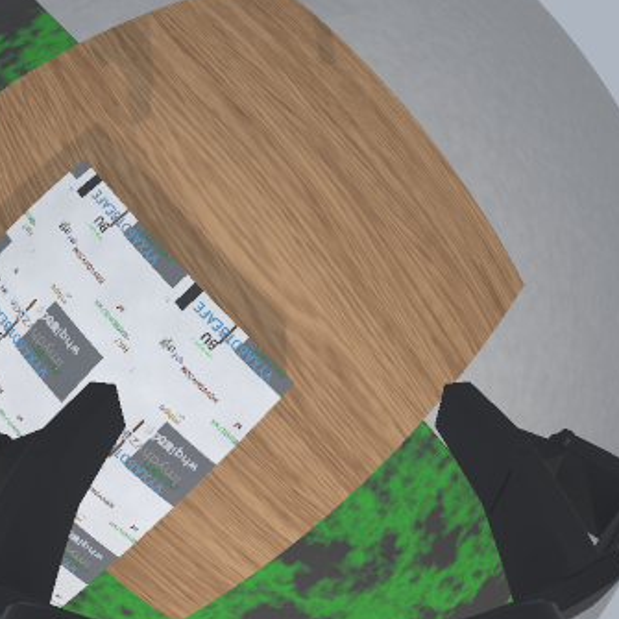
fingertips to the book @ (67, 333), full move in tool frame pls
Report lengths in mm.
106 millimetres to the left, 2 millimetres up and 54 millimetres forward to get there.
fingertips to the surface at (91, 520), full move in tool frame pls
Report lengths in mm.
101 millimetres to the left, 90 millimetres down and 16 millimetres forward to get there.
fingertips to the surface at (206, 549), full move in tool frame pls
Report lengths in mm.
46 millimetres to the left, 130 millimetres down and 33 millimetres forward to get there.
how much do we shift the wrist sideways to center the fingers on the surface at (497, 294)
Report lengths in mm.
175 millimetres to the right or so.
